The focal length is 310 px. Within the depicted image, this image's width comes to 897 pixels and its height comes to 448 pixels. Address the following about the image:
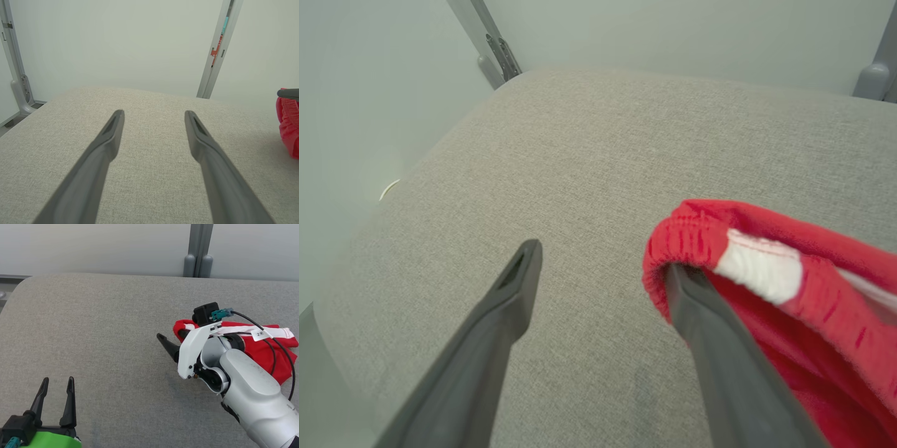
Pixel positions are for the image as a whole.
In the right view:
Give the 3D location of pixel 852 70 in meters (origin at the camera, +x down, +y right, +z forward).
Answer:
(-0.251, 0.417, 0.498)

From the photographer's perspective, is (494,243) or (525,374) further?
(494,243)

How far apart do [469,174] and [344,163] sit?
0.583 metres

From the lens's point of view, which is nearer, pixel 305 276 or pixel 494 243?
pixel 494 243

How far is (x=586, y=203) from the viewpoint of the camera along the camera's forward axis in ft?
0.955

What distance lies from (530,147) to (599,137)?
0.288 ft

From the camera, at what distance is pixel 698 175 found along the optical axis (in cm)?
27.2

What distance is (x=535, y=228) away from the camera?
0.961 feet

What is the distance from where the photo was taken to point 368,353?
0.296 m

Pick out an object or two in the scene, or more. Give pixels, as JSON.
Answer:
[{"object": "garment", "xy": [844, 373]}]

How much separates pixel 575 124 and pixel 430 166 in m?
0.225

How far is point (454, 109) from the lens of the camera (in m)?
0.902

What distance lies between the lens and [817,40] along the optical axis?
49.5 cm

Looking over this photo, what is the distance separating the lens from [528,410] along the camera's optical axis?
8.39 inches

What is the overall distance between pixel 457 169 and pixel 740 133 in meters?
0.337

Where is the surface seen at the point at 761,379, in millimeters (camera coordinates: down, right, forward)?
(31, 33, 62)

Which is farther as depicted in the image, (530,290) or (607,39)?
(607,39)

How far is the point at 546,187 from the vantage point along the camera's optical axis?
0.320m
